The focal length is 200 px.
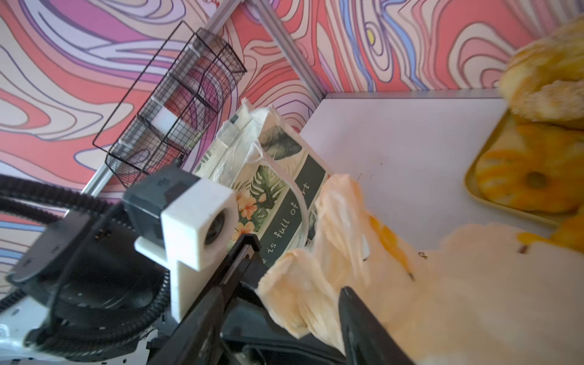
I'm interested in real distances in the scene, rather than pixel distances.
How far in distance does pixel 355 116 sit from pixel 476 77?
241 millimetres

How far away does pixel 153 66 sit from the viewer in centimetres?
51.7

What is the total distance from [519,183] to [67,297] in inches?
17.75

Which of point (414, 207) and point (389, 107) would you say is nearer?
point (414, 207)

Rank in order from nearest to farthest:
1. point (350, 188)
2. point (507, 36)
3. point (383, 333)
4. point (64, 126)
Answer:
point (383, 333), point (350, 188), point (507, 36), point (64, 126)

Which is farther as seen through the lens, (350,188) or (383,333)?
(350,188)

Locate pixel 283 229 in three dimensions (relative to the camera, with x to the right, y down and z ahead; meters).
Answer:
(0.006, 0.081, 0.366)

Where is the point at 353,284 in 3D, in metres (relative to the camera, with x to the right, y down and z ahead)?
(0.041, 0.054, 0.115)

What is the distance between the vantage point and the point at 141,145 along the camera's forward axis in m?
0.537

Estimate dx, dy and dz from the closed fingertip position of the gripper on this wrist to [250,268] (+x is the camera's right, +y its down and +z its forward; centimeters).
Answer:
(-2.1, 1.1, 5.8)

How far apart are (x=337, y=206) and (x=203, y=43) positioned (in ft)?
1.915

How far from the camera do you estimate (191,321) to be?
0.072 metres

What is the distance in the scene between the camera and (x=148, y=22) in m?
0.491

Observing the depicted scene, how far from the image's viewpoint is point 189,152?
489mm

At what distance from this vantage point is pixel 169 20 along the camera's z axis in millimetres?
508

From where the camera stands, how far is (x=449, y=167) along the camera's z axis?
1.103 ft

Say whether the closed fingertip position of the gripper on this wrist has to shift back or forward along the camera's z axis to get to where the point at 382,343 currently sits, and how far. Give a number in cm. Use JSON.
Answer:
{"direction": "back", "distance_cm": 3.3}

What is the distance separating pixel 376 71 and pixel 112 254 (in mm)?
612

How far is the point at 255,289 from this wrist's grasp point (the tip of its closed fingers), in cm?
5.1

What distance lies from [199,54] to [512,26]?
609 millimetres

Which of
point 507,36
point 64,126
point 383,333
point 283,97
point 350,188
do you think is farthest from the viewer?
point 283,97

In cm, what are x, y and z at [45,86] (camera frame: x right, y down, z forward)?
(-51.0, -19.4, 44.2)

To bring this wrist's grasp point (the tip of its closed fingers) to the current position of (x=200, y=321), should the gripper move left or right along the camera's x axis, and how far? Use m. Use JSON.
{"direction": "left", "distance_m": 0.027}

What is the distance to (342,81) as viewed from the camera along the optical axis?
639 mm

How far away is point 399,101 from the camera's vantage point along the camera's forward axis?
18.92 inches

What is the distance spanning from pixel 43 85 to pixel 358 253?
2.247 feet

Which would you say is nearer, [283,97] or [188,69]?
[188,69]
